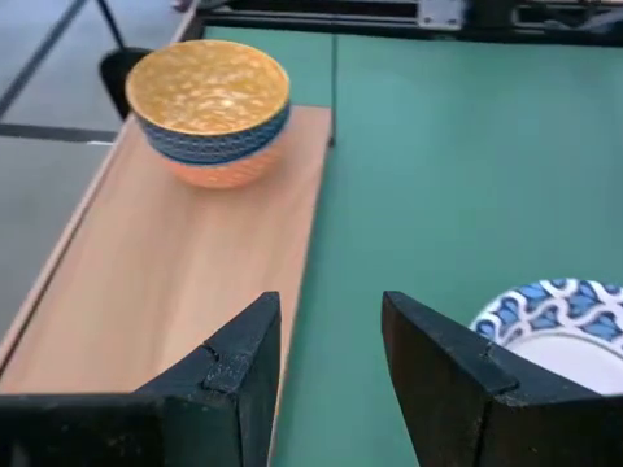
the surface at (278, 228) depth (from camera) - 353 millimeters
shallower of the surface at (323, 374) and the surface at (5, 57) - the surface at (323, 374)
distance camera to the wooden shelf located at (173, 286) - 324 millimeters
